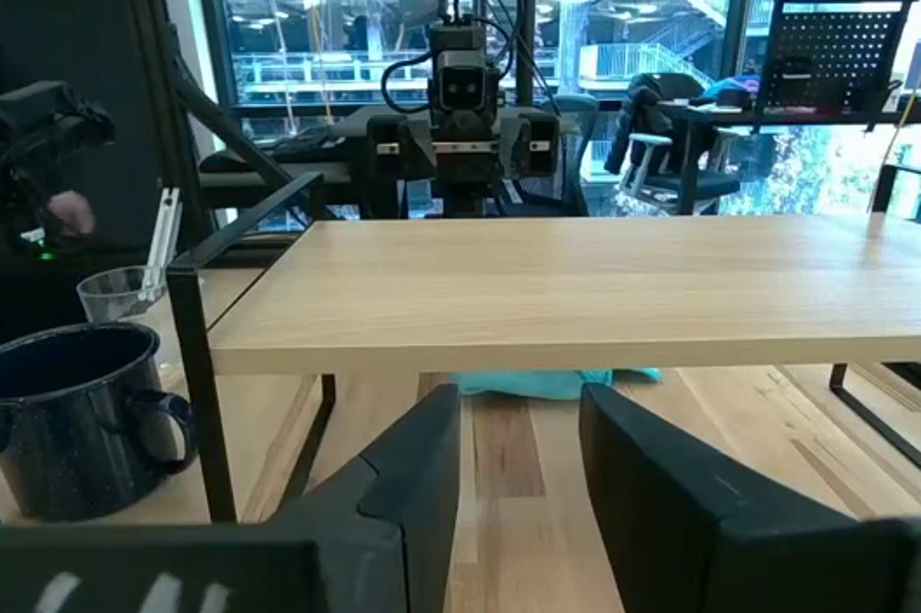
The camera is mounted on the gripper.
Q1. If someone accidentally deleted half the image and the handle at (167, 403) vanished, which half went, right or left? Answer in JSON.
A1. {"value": "left"}

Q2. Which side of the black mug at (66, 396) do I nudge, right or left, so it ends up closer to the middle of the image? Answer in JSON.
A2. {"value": "left"}

